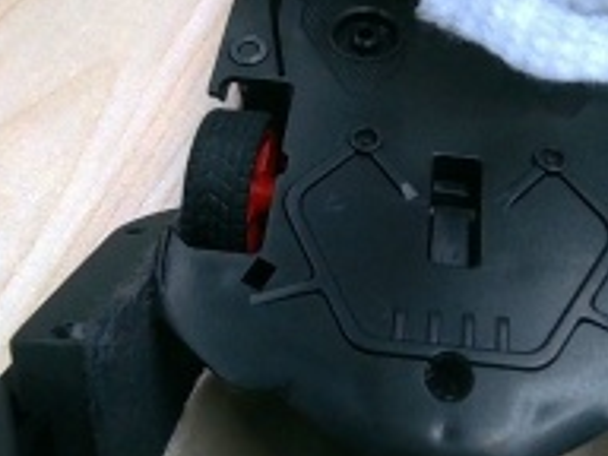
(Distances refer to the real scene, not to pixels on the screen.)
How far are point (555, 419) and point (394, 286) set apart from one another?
20 millimetres

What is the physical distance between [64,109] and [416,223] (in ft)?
0.298

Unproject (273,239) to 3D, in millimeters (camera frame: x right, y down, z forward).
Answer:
(-3, 1, 75)

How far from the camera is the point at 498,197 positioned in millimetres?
75

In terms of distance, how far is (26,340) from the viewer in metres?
0.064

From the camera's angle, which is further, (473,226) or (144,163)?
(144,163)

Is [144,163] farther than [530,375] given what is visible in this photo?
Yes

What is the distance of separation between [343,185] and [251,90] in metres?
0.019

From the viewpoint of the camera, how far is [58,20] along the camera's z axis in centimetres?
15.1

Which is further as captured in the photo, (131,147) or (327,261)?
(131,147)

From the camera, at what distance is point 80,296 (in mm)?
71

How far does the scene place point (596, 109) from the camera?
0.260 ft

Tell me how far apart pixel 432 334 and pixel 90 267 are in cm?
3.7

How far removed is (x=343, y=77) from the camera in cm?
8.4

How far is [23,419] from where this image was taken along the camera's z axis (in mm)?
64

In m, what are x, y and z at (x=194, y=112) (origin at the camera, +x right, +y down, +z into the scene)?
(-0.021, -0.023, 0.136)

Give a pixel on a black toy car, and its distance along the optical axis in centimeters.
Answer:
(444, 254), 7.5 centimeters

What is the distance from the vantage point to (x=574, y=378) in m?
0.066
